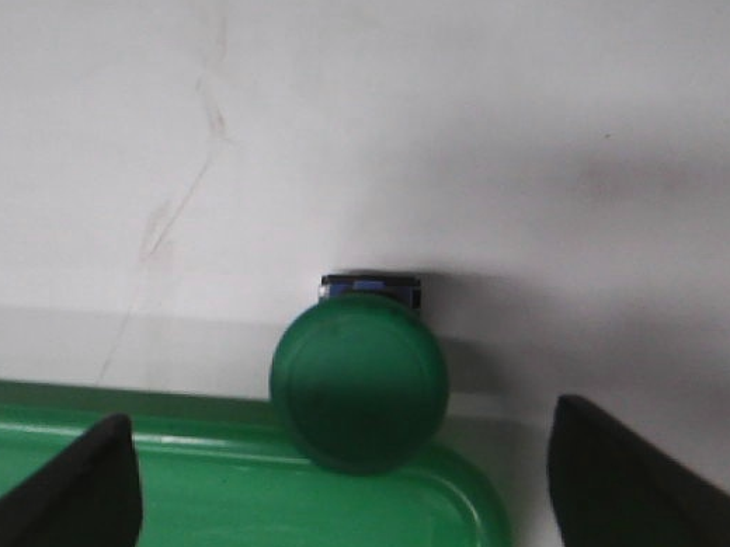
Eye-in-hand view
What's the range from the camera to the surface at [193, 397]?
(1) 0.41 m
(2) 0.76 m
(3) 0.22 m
3

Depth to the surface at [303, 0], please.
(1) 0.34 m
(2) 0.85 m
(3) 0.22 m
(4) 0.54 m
3

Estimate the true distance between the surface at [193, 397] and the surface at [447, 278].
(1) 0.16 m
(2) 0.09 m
2

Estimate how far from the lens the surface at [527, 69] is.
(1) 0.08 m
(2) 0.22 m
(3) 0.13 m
2

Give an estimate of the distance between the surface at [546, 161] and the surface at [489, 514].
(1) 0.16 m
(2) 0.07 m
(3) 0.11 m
3

